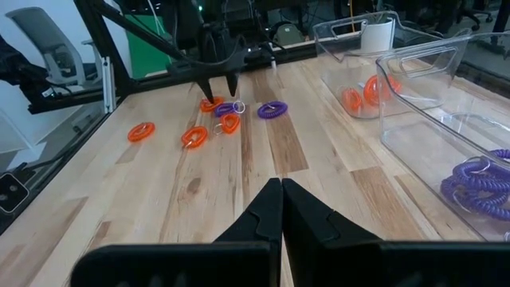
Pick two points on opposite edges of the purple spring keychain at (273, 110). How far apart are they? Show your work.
True size ≈ 5.6 cm
Opposite edges: (257, 110), (286, 110)
Size in pixels = 286 − 257 = 29 px
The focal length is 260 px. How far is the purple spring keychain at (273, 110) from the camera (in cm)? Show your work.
Depth = focal length × true size / size in pixels = 260 × 5.6 / 29 = 50.2 cm
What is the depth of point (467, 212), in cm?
23.8
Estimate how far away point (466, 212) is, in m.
0.239
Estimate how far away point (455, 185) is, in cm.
25.1
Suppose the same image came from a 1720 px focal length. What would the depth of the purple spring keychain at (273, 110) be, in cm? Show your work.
Depth = focal length × true size / size in pixels = 1720 × 5.6 / 29 = 332.1 cm
